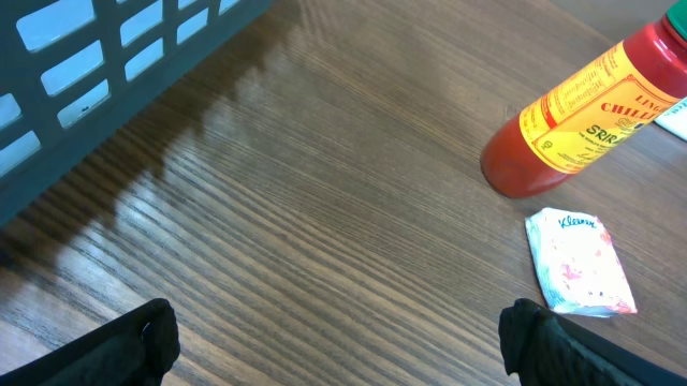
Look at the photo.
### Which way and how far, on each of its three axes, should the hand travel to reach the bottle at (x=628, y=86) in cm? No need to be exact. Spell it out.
Sixteen centimetres right, four centimetres up and thirteen centimetres forward

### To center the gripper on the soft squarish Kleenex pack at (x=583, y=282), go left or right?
Right

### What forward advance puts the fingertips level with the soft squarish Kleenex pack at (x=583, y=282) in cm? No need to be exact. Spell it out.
Eleven centimetres

